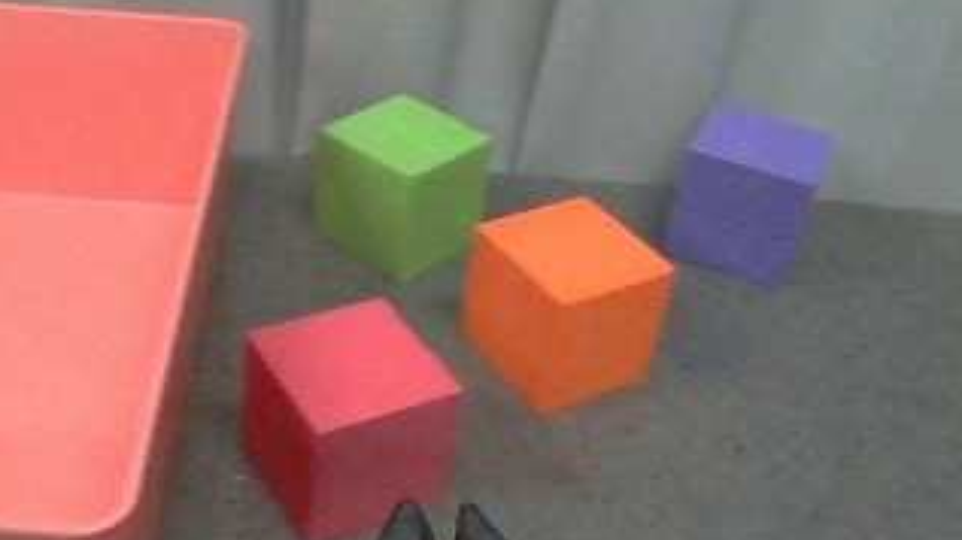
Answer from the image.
(1) Quick check: width of the block at (569, 292)? Reply in plain English.
Solution: Measured across, the block at (569, 292) comes to 9.3 cm.
(2) I'd like the distance from the camera to the block at (569, 292). Reply in plain English.
Solution: In camera coordinates, the block at (569, 292) has a depth of 48.6 cm.
